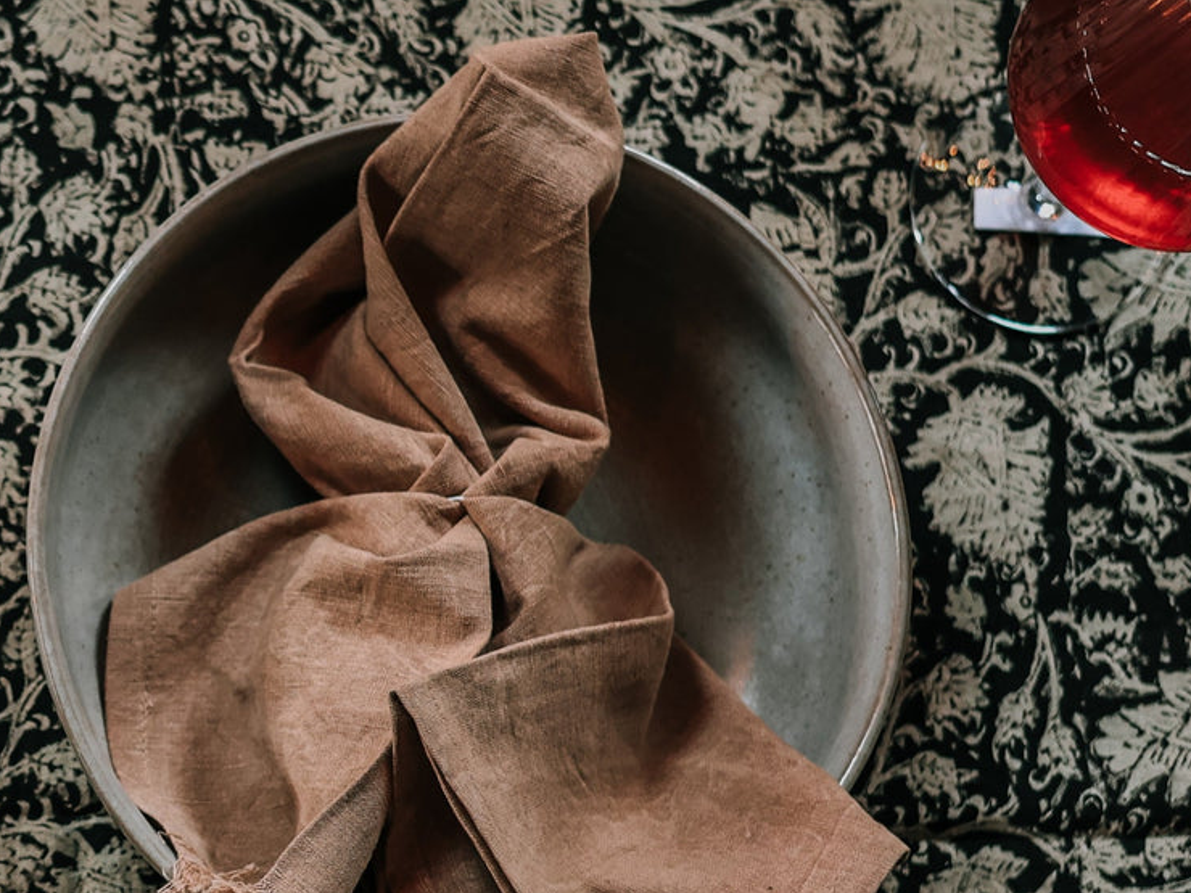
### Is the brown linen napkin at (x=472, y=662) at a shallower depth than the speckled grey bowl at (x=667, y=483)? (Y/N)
Y

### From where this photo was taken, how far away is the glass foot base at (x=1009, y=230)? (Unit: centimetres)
70.0 centimetres

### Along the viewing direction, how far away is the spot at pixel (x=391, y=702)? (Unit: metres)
0.572 metres

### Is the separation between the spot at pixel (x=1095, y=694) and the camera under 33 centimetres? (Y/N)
N

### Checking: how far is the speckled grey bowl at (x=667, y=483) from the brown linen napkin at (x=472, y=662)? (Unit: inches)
4.9 inches

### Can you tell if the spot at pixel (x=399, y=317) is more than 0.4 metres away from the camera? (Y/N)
Y

